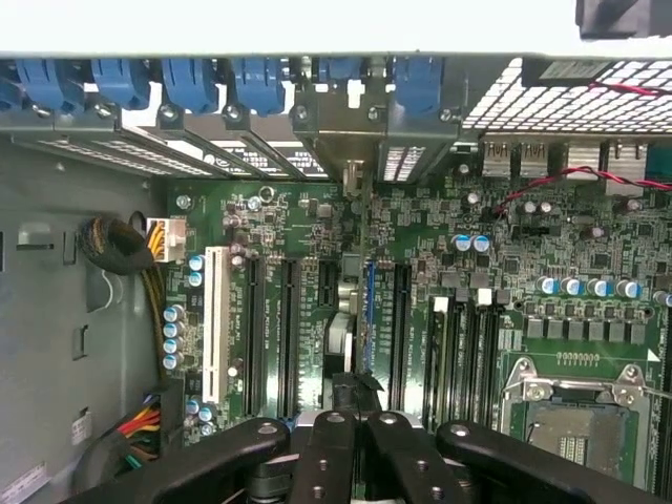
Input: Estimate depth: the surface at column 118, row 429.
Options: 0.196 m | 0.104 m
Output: 0.196 m
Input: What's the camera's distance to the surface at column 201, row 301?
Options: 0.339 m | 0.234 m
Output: 0.234 m
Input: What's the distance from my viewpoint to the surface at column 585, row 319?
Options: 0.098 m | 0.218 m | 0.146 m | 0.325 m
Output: 0.218 m
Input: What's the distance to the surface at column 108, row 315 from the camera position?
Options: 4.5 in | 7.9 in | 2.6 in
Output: 7.9 in
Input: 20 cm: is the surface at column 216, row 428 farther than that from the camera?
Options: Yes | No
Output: Yes
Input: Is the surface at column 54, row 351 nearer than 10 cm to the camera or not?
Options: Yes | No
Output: No
